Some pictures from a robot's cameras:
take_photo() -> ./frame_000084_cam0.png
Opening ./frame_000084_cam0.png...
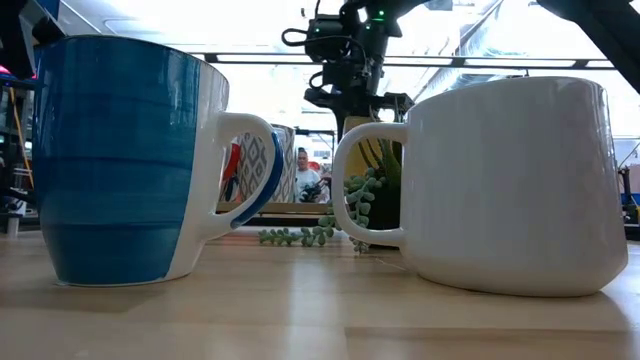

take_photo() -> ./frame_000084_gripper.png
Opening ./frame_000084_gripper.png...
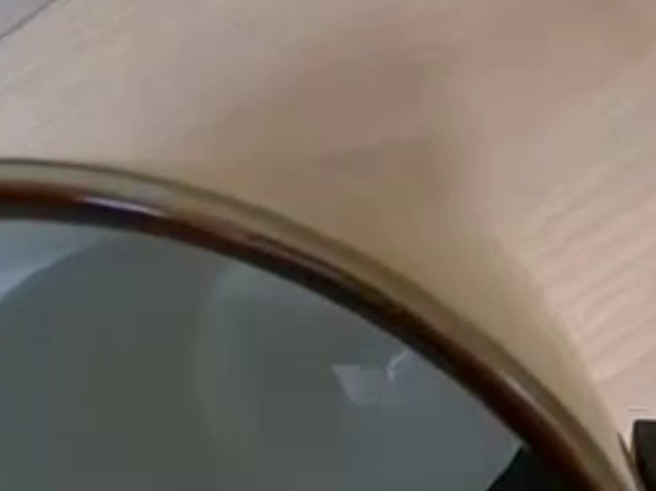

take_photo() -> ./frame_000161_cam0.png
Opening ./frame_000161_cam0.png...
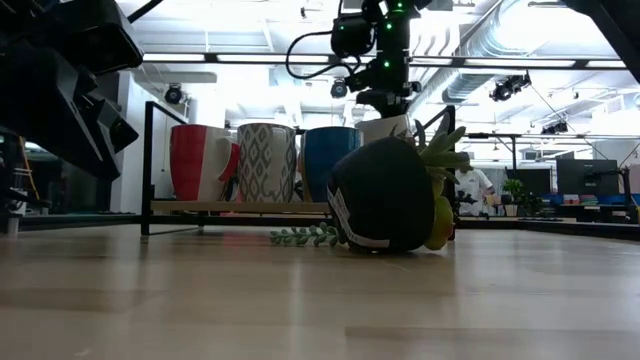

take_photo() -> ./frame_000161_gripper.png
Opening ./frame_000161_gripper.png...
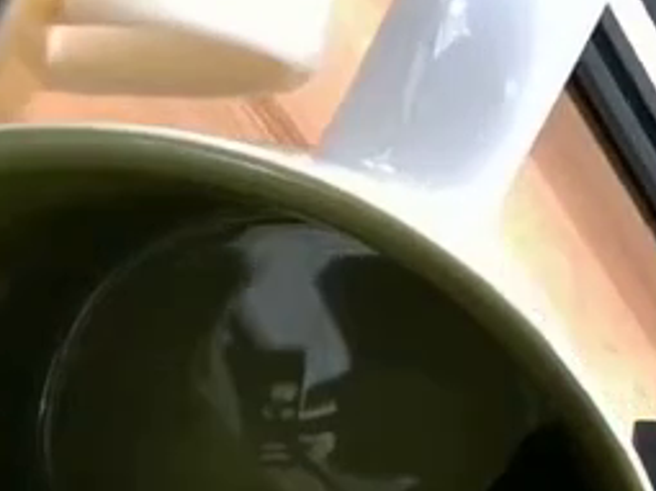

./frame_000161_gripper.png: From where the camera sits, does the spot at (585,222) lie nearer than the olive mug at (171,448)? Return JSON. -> {"answer": false}
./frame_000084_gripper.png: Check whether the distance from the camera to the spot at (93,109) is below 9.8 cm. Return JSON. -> {"answer": false}
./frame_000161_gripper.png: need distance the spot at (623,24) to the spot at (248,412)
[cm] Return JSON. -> {"answer_cm": 22}
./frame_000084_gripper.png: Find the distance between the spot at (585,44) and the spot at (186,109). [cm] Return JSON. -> {"answer_cm": 8}
